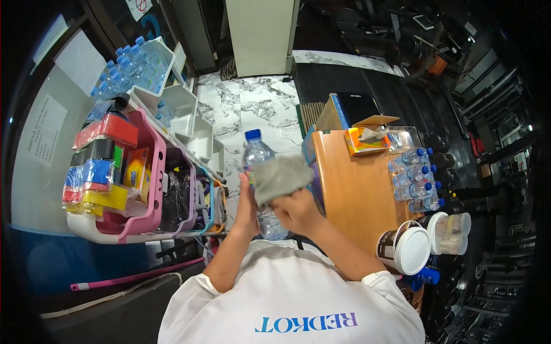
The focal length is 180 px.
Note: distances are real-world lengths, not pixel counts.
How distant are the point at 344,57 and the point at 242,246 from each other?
102.14 inches

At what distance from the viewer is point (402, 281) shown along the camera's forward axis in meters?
0.60

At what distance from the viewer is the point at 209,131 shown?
112.2cm

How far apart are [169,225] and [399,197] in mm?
1045

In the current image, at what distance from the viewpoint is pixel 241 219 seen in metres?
0.33

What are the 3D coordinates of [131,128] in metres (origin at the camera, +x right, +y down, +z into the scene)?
(-0.376, -0.138, 0.336)

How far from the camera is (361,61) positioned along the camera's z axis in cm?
178.0

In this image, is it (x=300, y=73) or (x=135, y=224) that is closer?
(x=135, y=224)

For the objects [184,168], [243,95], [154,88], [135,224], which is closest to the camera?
[135,224]

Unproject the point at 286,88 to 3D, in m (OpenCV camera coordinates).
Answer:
(0.130, -0.975, 1.671)

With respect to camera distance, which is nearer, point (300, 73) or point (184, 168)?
point (184, 168)

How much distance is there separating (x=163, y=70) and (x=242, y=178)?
615 millimetres

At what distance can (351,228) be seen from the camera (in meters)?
0.67

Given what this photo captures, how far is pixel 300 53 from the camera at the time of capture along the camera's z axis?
1854 mm

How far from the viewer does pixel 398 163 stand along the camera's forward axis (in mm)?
686

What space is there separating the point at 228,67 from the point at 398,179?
2.02 m

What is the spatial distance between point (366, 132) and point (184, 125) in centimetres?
90.3

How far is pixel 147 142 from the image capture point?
0.44 meters

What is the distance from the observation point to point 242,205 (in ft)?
1.08

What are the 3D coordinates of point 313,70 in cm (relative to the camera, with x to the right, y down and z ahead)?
(46.8, -128.9, 173.2)

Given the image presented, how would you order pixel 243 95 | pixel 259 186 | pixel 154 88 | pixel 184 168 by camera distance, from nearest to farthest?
pixel 259 186
pixel 154 88
pixel 184 168
pixel 243 95

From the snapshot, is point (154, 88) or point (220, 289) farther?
point (154, 88)

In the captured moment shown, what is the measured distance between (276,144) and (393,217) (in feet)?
3.83
